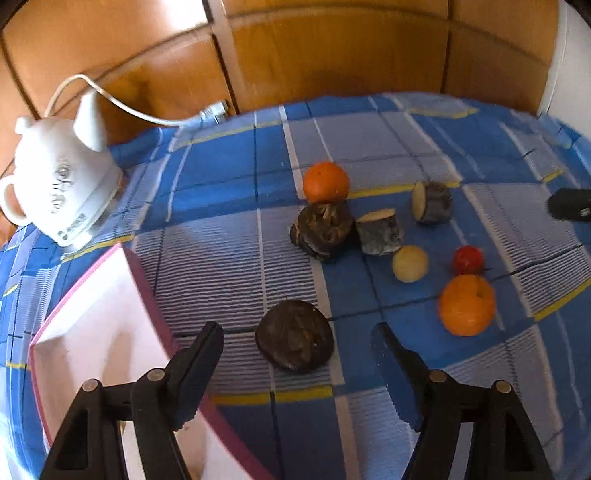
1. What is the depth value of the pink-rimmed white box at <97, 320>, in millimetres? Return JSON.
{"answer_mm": 167}
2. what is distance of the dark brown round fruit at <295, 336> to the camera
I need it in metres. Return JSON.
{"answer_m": 0.130}
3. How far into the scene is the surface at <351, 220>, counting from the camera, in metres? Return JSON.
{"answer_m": 0.179}
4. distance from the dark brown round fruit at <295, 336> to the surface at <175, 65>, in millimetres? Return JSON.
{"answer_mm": 399}
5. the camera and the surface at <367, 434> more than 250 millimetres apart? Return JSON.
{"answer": false}
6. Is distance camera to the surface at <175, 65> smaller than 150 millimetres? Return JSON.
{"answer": false}
